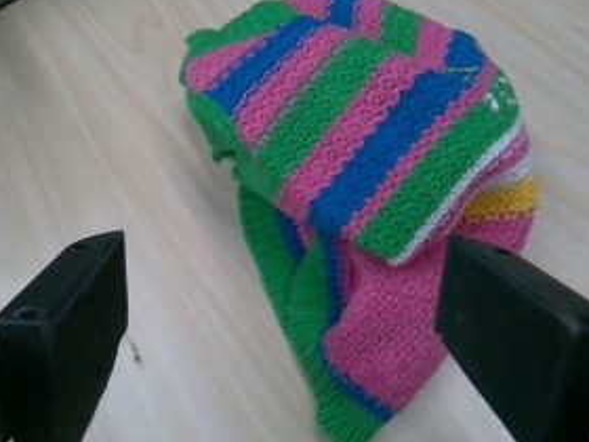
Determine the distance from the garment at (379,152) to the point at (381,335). About 64 mm.
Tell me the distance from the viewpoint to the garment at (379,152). Roughly 165 mm.
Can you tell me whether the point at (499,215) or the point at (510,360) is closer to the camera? The point at (510,360) is nearer.
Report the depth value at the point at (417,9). About 264 mm.
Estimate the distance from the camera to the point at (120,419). Approximately 184 mm.
